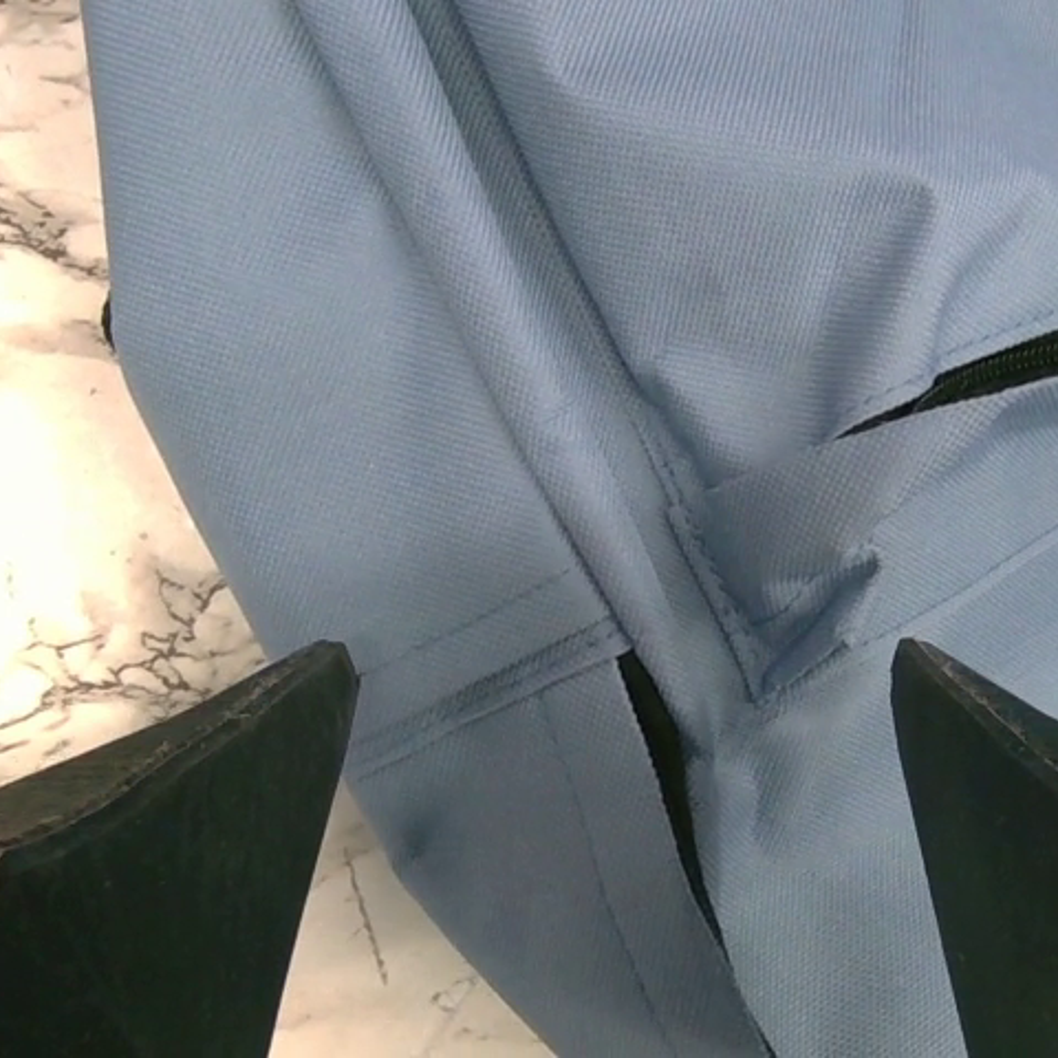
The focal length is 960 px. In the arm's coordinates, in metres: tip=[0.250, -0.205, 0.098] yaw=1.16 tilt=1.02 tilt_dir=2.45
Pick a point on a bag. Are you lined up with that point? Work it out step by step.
Bag: at (717, 342)
Spot straight below the gripper: (599, 659)
Gap right in the picture ≈ 0.016 m
Gap up in the picture ≈ 0.052 m
Picture right, in the arm's axes = (cos(yaw), sin(yaw)) = (cos(1.16), sin(1.16)) = (0.399, 0.917)
Picture up, in the arm's axes = (-sin(yaw), cos(yaw)) = (-0.917, 0.399)
Move = gap right * picture right + gap up * picture up = 0.016 * (0.399, 0.917) + 0.052 * (-0.917, 0.399) = (-0.041, 0.035) m
Goal = tip + move = (0.250, -0.205) + (-0.041, 0.035) = (0.209, -0.170) m
Distance to move = sqrt((-0.041)^2 + 0.035^2) = 0.054 m
Lined up (within 0.02 m)? 0.054 >= 0.02, so no
